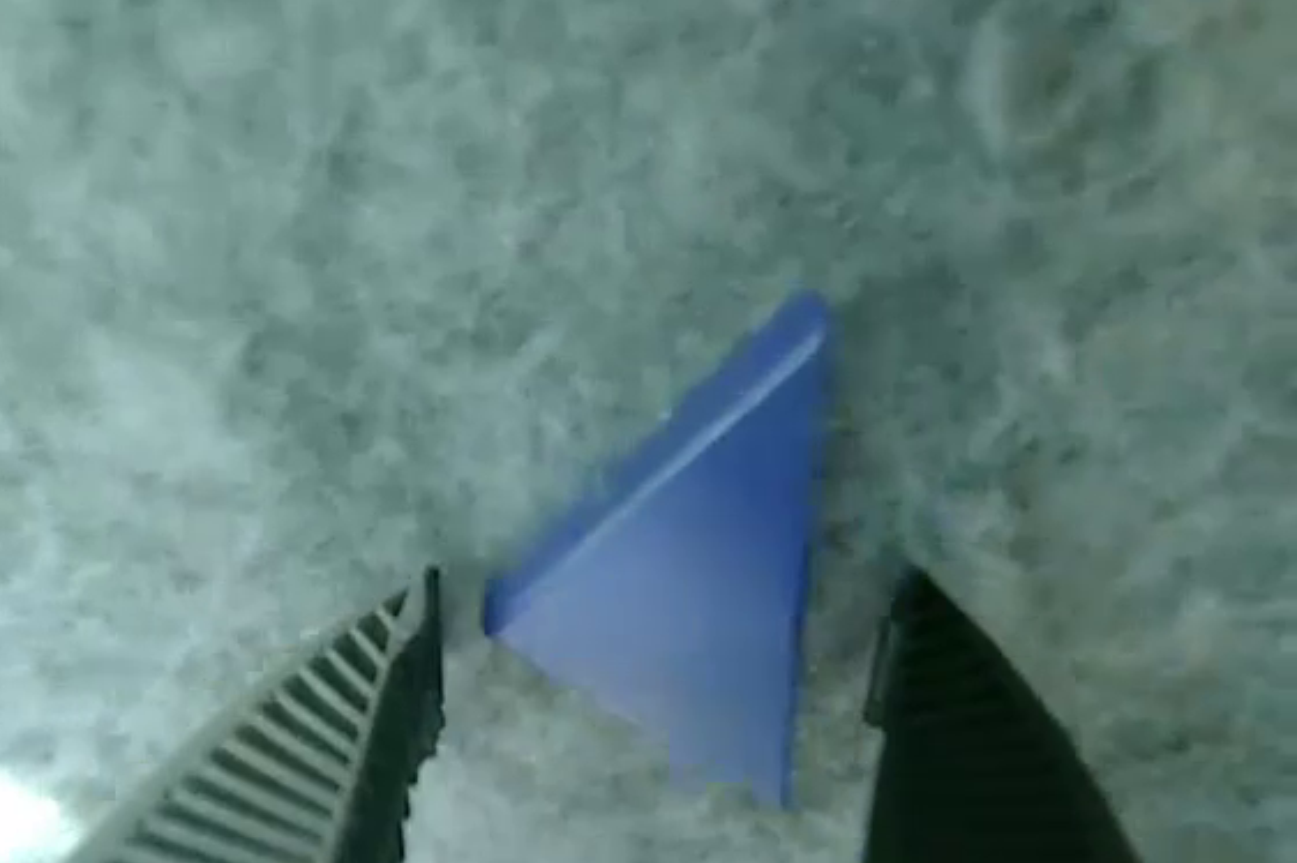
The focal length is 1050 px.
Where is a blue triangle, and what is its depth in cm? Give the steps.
Pixel: (686, 561)
Edge pixels: (547, 524), (809, 551)
Size in pixels = √((809 − 547)² + (551 − 524)²) = 263 px
Real size ≈ 3.2 cm
Depth = focal length × real size ÷ size in pixels = 1050 × 3.2 ÷ 263 = 12.8 cm
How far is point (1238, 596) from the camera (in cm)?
14.0
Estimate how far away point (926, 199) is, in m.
0.111
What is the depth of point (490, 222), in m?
0.115
